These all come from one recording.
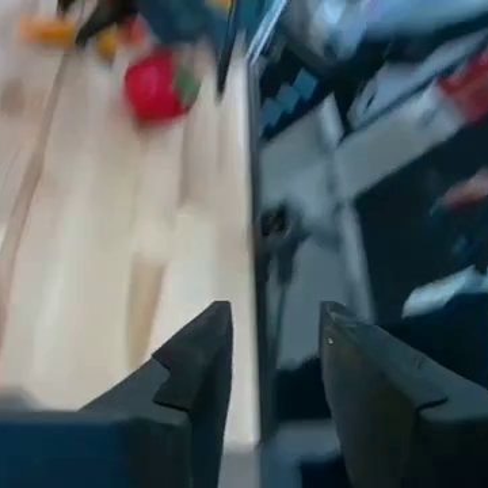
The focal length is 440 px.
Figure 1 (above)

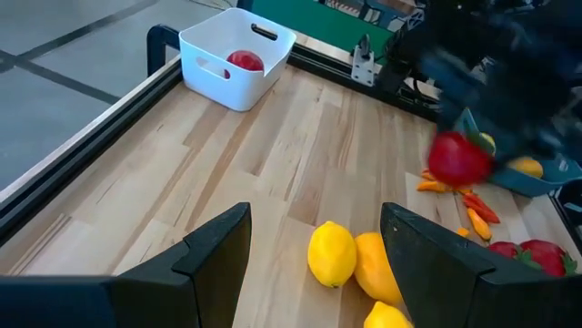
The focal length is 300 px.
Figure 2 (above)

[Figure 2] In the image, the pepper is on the right.
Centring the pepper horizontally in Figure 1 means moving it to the right.
